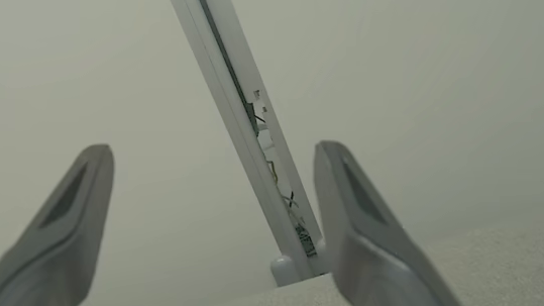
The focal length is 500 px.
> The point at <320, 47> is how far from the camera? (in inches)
Approx. 27.3 inches.
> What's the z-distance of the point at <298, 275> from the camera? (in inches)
Approx. 31.5 inches.
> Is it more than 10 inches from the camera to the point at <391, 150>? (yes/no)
Yes.
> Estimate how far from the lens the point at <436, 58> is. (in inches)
Approx. 27.6 inches.
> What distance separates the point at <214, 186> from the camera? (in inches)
Approx. 29.9 inches.
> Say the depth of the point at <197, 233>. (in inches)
Approx. 30.9 inches.
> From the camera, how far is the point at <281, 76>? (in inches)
Approx. 27.9 inches.
